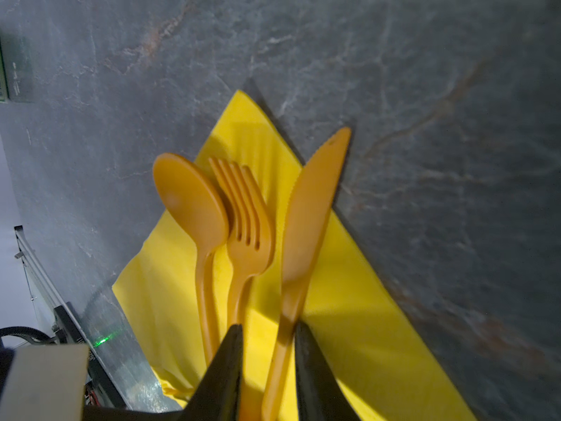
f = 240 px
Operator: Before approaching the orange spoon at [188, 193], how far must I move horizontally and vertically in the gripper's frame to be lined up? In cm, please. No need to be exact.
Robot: Move the gripper 3 cm left and 5 cm up.
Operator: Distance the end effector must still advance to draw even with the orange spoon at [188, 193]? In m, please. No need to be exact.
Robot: 0.03 m ahead.
